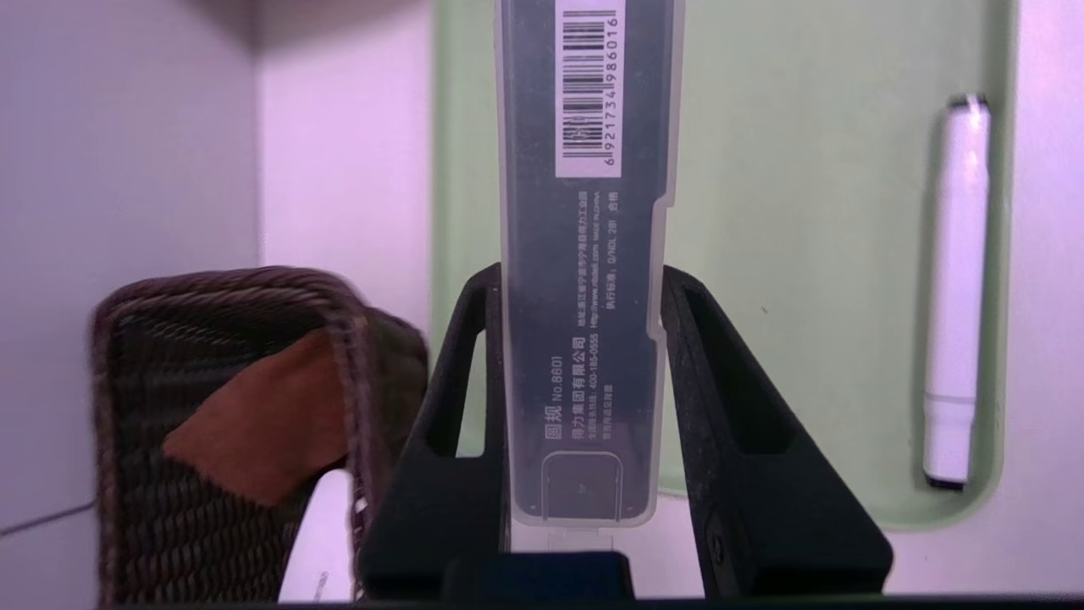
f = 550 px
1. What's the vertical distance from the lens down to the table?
271 mm.
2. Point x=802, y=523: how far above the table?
197 mm.
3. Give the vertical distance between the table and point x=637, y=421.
151 mm.
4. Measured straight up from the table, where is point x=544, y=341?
164 mm.
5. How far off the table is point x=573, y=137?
172 mm.
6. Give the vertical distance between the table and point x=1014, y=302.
0 mm.
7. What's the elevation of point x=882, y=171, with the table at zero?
0 mm.
